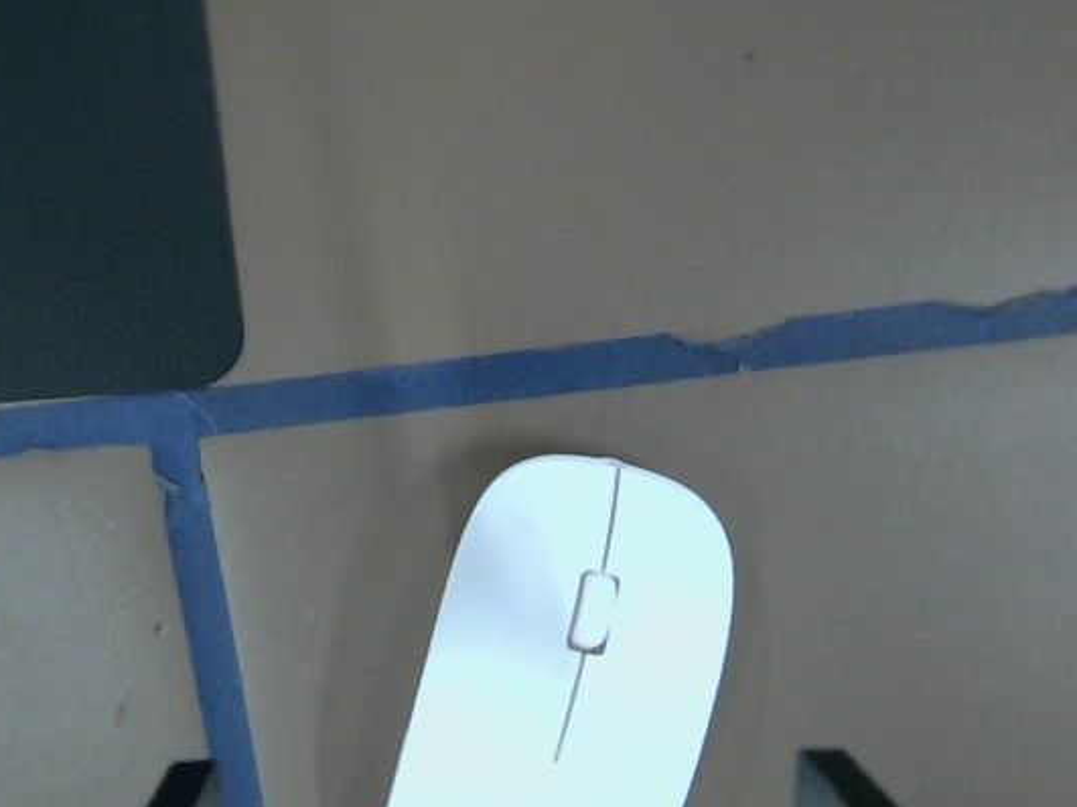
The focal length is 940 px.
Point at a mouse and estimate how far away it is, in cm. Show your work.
Position in the image: (570, 678)
Endpoints: (422, 667), (702, 743)
Apparent span = √((702 - 422)² + (743 - 667)²) = 290 px
Physical span ≈ 5.8 cm
Depth = focal length × physical span / apparent span = 940 × 5.8 / 290 = 18.8 cm
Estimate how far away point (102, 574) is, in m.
0.20
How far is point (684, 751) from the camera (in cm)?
18.8
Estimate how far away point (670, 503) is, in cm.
18.3
